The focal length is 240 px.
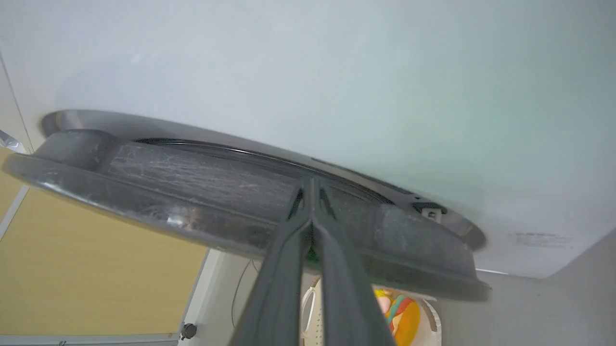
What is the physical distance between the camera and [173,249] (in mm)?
874

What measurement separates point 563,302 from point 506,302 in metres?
0.09

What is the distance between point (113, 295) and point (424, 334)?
90.6cm

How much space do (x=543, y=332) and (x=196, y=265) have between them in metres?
1.03

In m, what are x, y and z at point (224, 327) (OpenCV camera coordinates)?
(-0.338, 0.658, 0.965)

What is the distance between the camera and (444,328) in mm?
517

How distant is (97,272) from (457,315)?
997mm

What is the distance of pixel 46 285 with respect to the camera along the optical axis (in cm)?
61.9

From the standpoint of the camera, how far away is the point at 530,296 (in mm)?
452

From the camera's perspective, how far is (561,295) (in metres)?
0.42

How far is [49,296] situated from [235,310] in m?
0.59

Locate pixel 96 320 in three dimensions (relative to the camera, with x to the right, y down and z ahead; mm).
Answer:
(-649, 467, 696)

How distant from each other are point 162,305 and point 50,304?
0.31 meters

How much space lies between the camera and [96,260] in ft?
2.31

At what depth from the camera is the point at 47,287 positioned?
62.1 centimetres

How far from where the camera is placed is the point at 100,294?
70.8 centimetres

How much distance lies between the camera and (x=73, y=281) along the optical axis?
663mm

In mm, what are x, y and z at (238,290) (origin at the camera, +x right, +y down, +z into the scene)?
(-287, 516, 1005)
